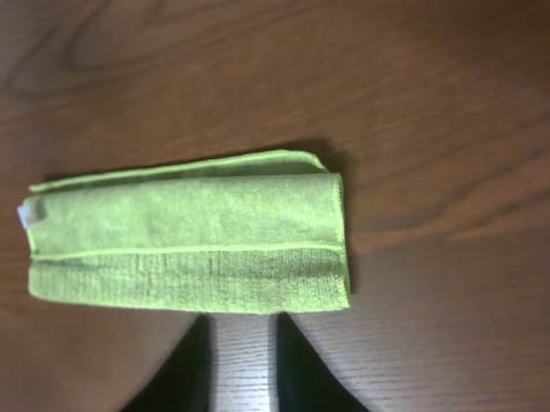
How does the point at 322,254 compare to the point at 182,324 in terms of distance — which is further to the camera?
the point at 182,324

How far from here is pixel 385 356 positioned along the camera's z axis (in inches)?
10.83

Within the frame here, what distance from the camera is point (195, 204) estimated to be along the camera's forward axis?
0.960 feet

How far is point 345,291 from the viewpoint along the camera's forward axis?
0.889 feet

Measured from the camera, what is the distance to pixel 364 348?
0.279 m

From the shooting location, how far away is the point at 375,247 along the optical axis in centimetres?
27.6

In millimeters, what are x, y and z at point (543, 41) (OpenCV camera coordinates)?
(167, -103, 247)

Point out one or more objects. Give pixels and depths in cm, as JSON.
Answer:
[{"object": "small white tag", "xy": [29, 212], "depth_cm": 33.1}]

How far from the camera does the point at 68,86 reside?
1.161 ft

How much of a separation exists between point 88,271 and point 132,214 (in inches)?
3.04

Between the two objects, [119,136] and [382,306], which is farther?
[119,136]

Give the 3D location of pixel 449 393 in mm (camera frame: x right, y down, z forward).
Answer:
(118, 127, 264)

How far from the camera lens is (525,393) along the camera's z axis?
0.828ft

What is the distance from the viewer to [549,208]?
0.813ft

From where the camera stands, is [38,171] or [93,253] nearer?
[93,253]

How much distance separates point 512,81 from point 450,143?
0.169ft

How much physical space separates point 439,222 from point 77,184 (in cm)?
32.0

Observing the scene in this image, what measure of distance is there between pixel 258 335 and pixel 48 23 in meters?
0.373
